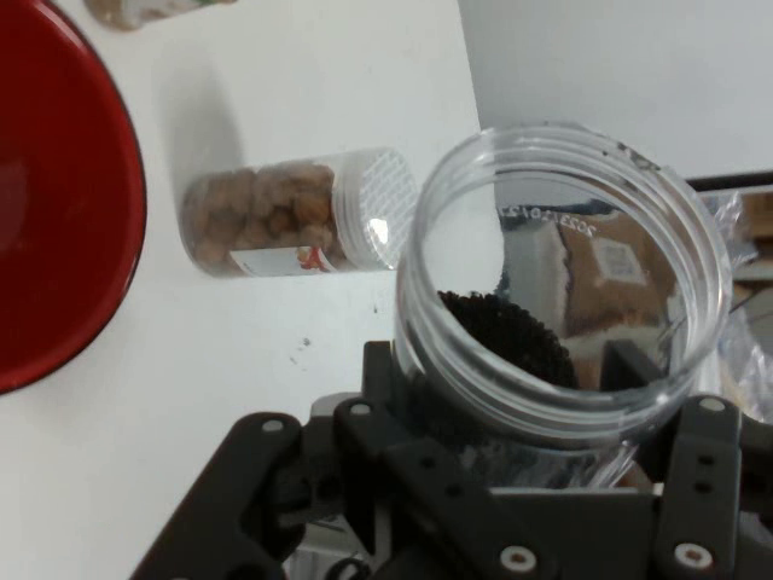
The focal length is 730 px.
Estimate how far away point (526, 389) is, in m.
0.14
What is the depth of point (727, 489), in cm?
11.1
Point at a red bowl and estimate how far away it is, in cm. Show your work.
Pixel: (70, 166)
Edges: (73, 25), (73, 355)
Size in pixels = 355 - 25 = 330 px
Real size ≈ 12.7 cm
Distance from the camera = focal length · real size / size in pixels = 730 · 12.7 / 330 = 28.1 cm
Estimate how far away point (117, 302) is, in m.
0.30
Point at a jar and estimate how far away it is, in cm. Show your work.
Pixel: (333, 212)
Edges: (296, 161), (303, 273)
Size in pixels = √((303 - 296)² + (273 - 161)²) = 112 px
Real size ≈ 6.0 cm
Distance from the camera = focal length · real size / size in pixels = 730 · 6.0 / 112 = 39.1 cm
